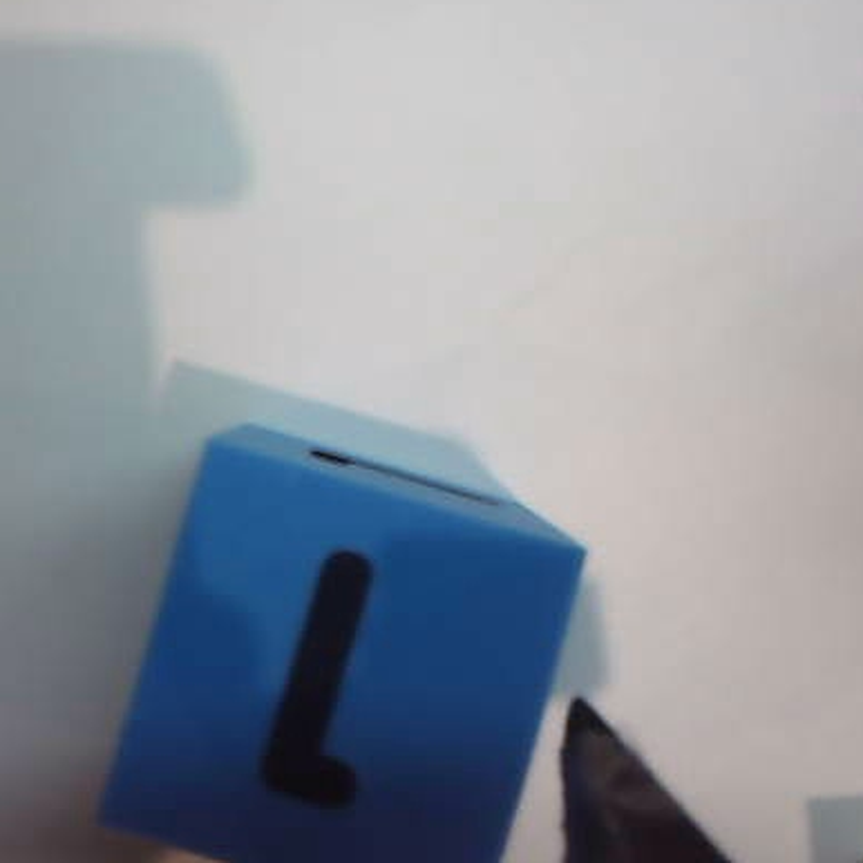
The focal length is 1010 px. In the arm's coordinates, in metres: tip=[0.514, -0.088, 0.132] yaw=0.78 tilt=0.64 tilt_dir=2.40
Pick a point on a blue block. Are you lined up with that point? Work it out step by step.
Blue block: at (347, 674)
Spot straight below the gripper: (273, 668)
Error right in the picture: about 0.009 m
Error up in the picture: about -0.001 m
Picture right, in the arm's axes = (cos(yaw), sin(yaw)) = (cos(0.78), sin(0.78)) = (0.711, 0.703)
Picture up, in the arm's axes = (-sin(yaw), cos(yaw)) = (-0.703, 0.711)
Move = error right * picture right + error up * picture up = 0.009 * (0.711, 0.703) + (-0.001) * (-0.703, 0.711) = (0.007, 0.006) m
New position = tip + move = (0.514, -0.088) + (0.007, 0.006) = (0.521, -0.082) m
Distance to move = sqrt(0.007^2 + 0.006^2) = 0.009 m
Lined up (within 0.02 m)? 0.009 < 0.02, so yes
